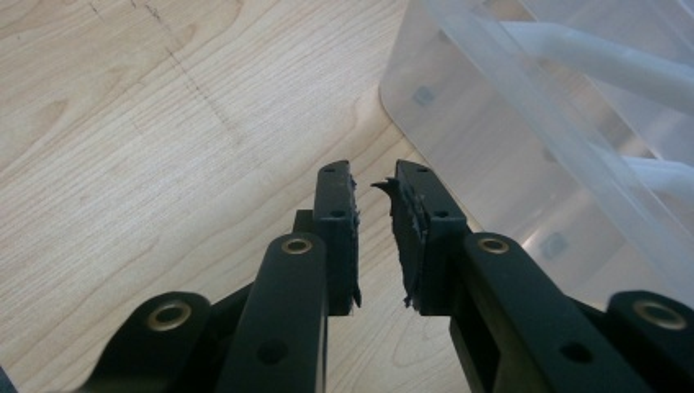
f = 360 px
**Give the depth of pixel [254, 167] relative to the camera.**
7.9 inches.

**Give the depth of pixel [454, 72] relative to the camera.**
5.9 inches.

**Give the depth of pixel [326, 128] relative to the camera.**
8.2 inches.

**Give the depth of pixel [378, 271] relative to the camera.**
7.7 inches.

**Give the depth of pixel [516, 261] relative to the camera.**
2.8 inches.

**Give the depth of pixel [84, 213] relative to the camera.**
7.3 inches.

